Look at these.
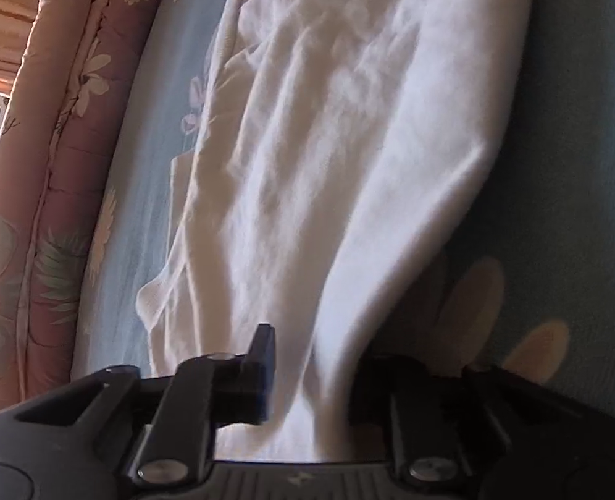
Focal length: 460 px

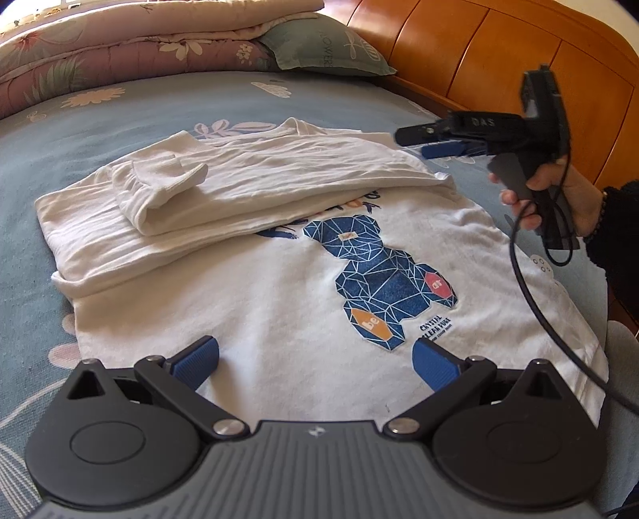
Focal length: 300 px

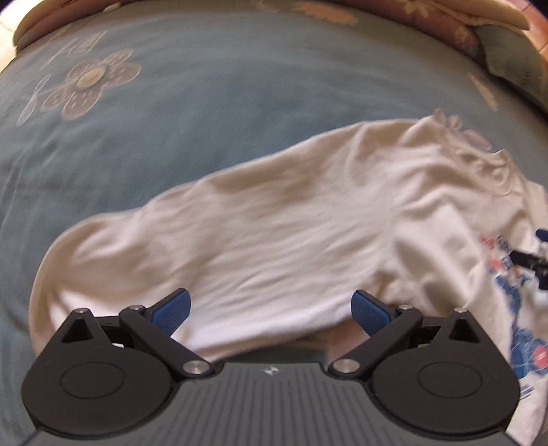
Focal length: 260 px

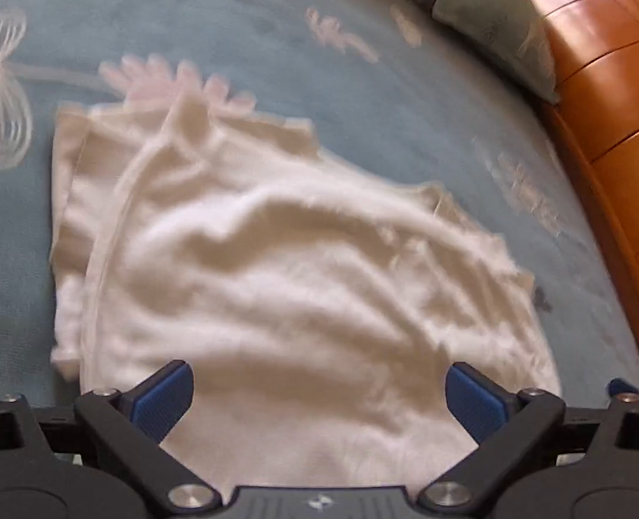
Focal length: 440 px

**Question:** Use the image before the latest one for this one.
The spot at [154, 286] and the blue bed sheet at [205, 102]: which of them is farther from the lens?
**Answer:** The blue bed sheet at [205, 102].

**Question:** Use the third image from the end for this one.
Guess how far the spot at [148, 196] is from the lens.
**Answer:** About 18.2 centimeters.

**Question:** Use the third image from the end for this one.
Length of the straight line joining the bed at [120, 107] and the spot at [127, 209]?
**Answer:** About 35.3 centimeters.

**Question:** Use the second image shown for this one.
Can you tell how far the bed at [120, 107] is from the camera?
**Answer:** About 36.9 centimeters.

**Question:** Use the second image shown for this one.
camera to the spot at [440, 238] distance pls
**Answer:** About 27.0 centimeters.

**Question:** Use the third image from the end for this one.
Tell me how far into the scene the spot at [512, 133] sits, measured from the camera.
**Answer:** About 20.2 centimeters.

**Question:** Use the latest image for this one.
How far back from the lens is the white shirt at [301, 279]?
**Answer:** About 25.1 centimeters.

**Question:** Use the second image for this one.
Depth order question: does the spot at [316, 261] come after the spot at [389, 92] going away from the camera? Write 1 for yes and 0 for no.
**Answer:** 0

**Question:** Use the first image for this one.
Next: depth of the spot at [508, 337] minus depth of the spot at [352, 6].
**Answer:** About -6.6 centimeters.

